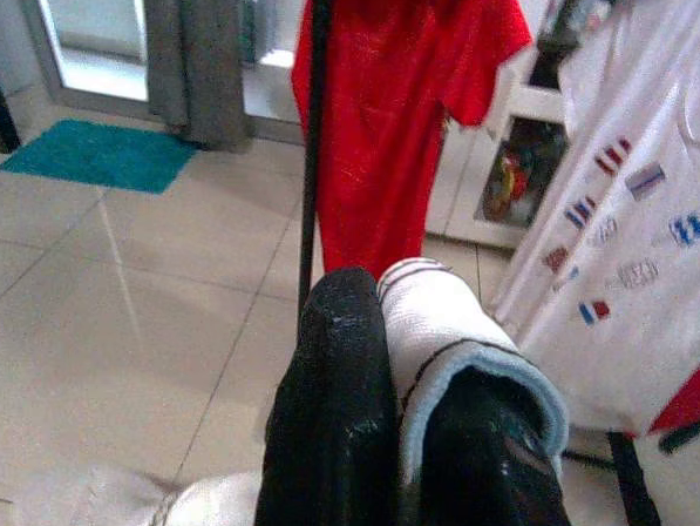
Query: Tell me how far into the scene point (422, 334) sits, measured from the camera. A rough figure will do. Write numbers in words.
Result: seven centimetres
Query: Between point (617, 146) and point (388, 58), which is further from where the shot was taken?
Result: point (617, 146)
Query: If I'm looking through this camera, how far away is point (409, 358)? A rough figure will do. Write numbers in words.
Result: seven centimetres
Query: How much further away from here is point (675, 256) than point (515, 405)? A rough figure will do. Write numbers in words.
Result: fifty-six centimetres
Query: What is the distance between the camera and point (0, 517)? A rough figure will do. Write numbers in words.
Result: seventy-five centimetres
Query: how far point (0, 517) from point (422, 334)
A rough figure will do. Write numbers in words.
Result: ninety-six centimetres
